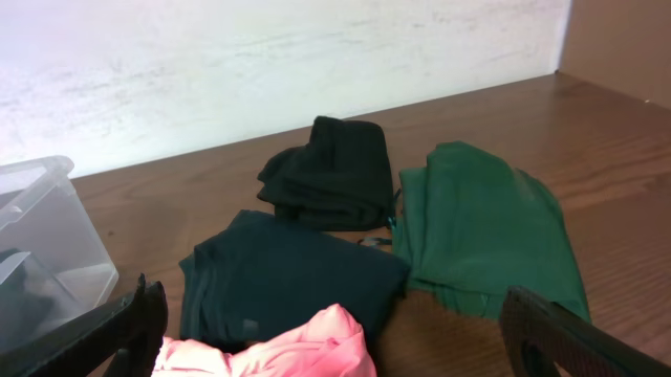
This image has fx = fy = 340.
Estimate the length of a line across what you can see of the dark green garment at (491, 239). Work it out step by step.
Real size ≈ 13.7 cm
Endpoints: (490, 317), (493, 156)
Apparent size = sqrt((493 - 490)^2 + (317 - 156)^2) = 161 px
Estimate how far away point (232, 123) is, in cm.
60.4
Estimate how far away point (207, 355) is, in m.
0.228
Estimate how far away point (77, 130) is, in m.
0.566
